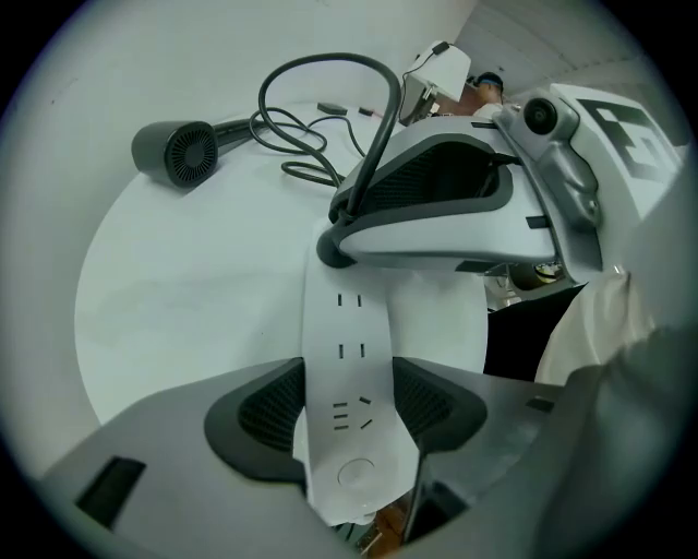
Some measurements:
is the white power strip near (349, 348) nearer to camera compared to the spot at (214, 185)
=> Yes.
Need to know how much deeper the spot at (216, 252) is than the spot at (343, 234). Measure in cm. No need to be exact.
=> 4 centimetres.
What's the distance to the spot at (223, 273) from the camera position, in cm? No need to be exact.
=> 11 centimetres.
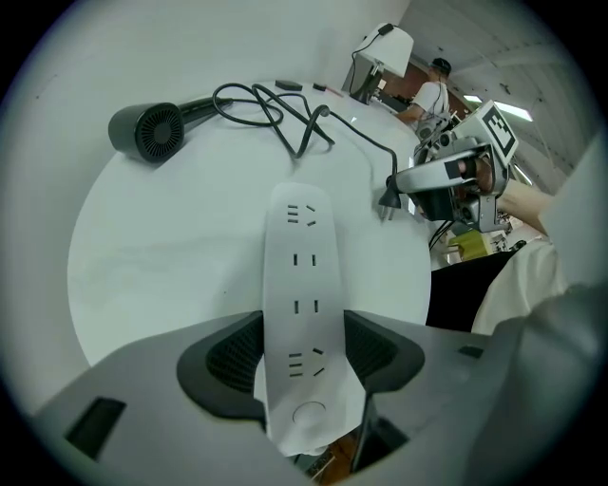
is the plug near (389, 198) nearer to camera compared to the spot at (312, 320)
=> No.
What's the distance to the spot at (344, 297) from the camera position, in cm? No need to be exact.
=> 13 centimetres.
